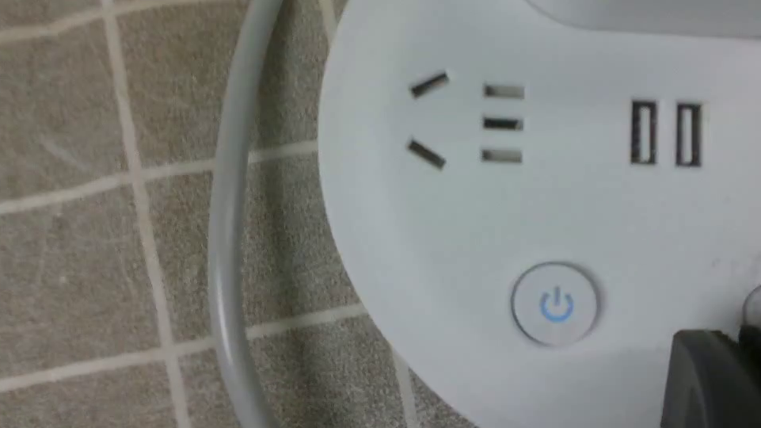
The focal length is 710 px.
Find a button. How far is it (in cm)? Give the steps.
Location: (553, 290)
Edges: (512, 304), (597, 304)
Size in pixels = 597 - 512 = 85 px
Physical size ≈ 1.5 cm
Distance = focal length · physical size / size in pixels = 710 · 1.5 / 85 = 12.5 cm
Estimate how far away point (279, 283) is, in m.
0.16
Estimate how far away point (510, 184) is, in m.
0.13
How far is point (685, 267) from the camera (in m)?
0.13
